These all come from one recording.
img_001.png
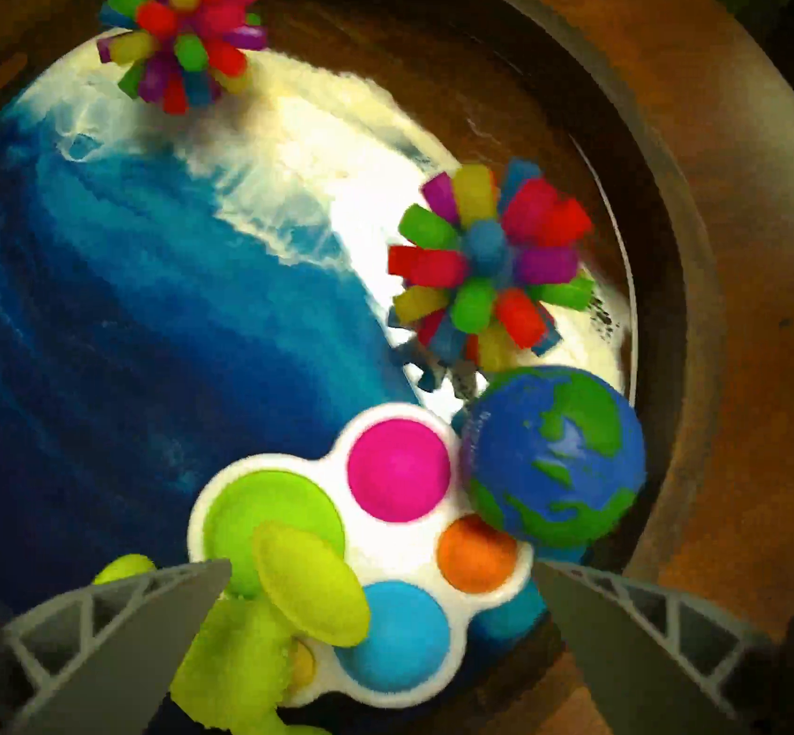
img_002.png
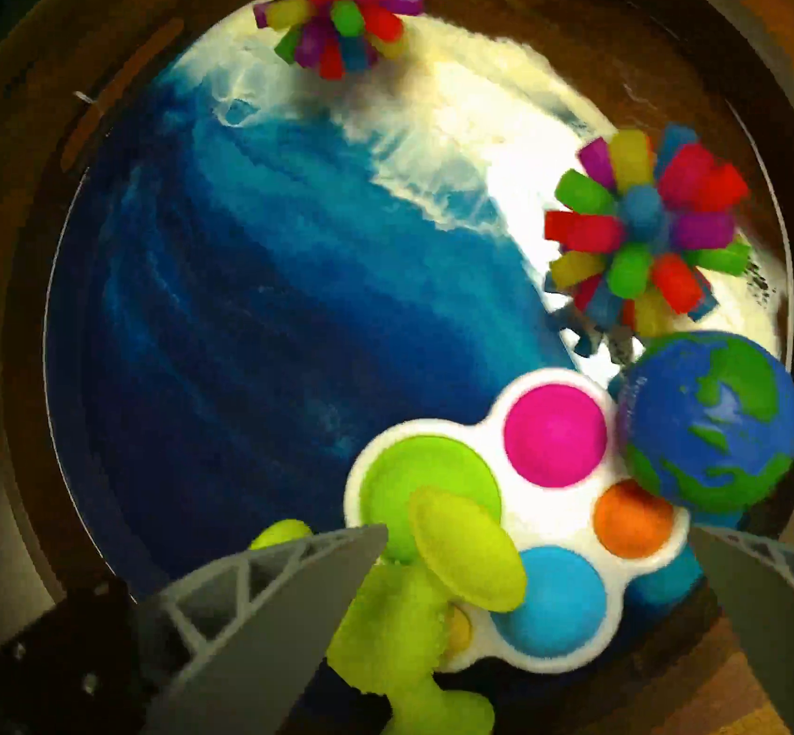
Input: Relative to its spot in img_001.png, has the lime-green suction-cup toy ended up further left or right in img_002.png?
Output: right
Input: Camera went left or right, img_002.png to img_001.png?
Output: right
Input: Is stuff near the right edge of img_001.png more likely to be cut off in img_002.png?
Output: yes
